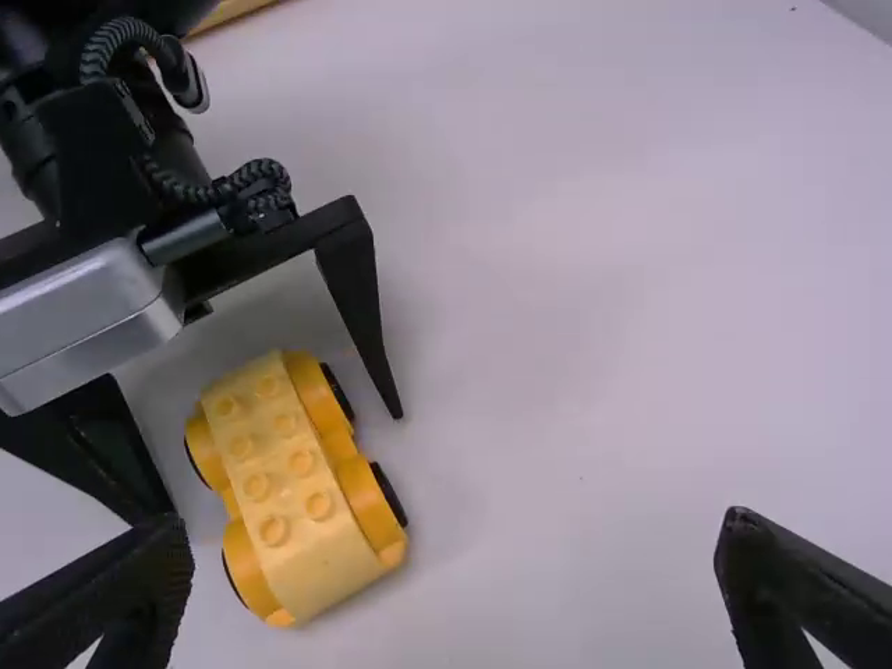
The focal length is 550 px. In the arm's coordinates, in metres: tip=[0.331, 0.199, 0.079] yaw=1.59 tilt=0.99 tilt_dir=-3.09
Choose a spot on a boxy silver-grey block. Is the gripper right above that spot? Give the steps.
Boxy silver-grey block: pixel (84, 314)
Spot straight below the gripper: (470, 604)
Gap right in the picture ≈ -0.081 m
Gap up in the picture ≈ 0.048 m
Picture right, in the arm's axes = (cos(yaw), sin(yaw)) = (cos(1.59), sin(1.59)) = (-0.019, 1.000)
Picture up, in the arm's axes = (-sin(yaw), cos(yaw)) = (-1.000, -0.019)
Move = gap right * picture right + gap up * picture up = -0.081 * (-0.019, 1.000) + 0.048 * (-1.000, -0.019) = (-0.046, -0.082) m
New position = tip + move = (0.331, 0.199) + (-0.046, -0.082) = (0.285, 0.117) m
Distance to move = sqrt((-0.046)^2 + (-0.082)^2) = 0.094 m
Lined up (within 0.02 m)? 0.094 >= 0.02, so no
